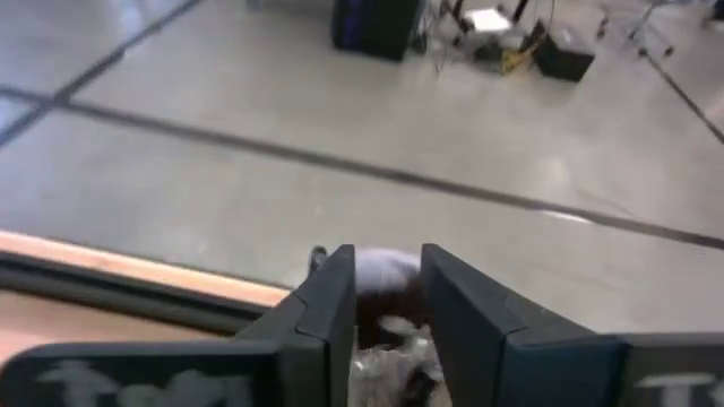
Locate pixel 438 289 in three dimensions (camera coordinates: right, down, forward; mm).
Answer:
(19, 22, 88)

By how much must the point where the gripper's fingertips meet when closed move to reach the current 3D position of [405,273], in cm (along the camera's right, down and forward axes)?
(0.7, 1.0, 3.4)

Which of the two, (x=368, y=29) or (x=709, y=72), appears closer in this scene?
(x=368, y=29)

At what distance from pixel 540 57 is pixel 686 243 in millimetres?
1605

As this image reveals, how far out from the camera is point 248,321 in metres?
0.230

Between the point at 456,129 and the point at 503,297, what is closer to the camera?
the point at 503,297

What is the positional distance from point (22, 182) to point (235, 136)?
30.02 inches

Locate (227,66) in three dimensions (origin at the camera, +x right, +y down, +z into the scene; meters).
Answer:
(-0.712, -0.724, 1.981)

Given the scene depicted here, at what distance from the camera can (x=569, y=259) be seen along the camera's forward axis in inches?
57.50

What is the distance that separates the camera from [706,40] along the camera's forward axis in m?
3.610

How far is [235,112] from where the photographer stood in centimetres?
173.0

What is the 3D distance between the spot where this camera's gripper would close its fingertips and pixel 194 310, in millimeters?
174

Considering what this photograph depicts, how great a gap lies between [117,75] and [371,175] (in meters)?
1.355

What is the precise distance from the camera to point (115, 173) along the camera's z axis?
1379mm

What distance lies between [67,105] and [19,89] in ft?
0.766

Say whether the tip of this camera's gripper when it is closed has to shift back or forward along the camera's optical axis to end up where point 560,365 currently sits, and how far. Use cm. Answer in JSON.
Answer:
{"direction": "back", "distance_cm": 6.3}

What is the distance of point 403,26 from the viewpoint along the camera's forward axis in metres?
2.204

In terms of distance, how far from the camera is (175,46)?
2032 mm

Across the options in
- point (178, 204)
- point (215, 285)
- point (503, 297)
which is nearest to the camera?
point (503, 297)

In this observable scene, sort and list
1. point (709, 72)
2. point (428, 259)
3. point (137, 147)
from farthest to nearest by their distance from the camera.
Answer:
point (709, 72), point (137, 147), point (428, 259)

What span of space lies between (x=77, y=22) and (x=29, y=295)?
99.32 inches

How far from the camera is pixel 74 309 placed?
23.2 cm

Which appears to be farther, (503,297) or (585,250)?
(585,250)

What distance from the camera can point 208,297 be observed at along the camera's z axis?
23.4cm

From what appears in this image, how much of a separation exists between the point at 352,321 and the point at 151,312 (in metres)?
0.192

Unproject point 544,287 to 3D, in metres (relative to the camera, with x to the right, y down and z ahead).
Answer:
(0.685, 0.326, 1.353)

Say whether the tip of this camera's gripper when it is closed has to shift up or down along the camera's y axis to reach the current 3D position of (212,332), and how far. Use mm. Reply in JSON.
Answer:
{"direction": "down", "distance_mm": 66}
